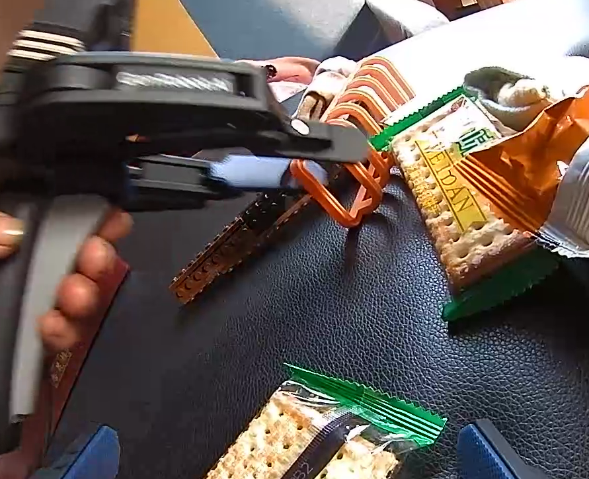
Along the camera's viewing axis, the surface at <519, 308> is 13 centimetres out.
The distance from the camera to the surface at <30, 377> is 12 centimetres.
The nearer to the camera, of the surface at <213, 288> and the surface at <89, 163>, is the surface at <89, 163>.
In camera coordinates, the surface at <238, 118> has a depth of 13 centimetres.
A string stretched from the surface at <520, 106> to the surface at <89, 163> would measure 16 centimetres.
